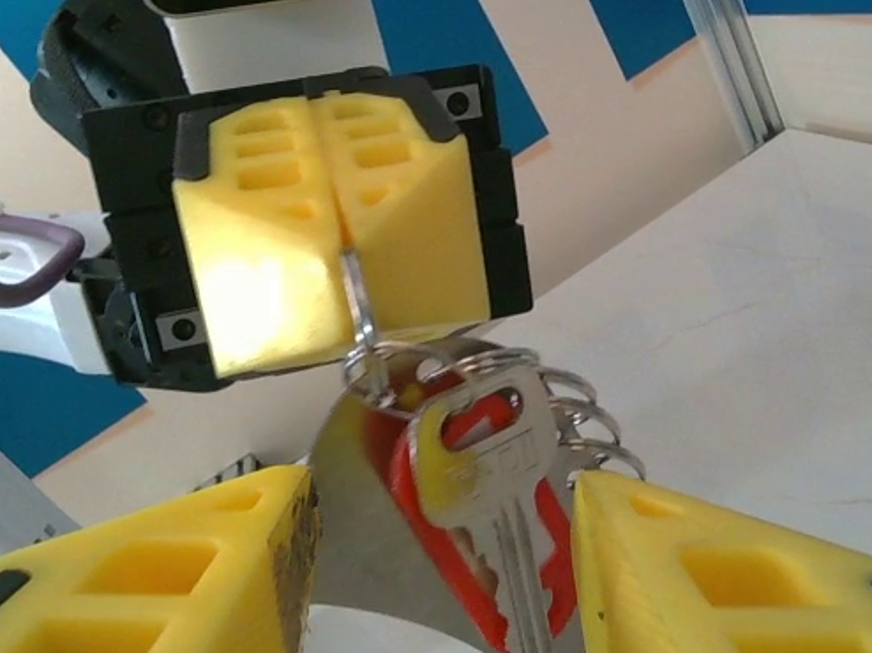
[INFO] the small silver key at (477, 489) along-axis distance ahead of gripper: 1 cm.
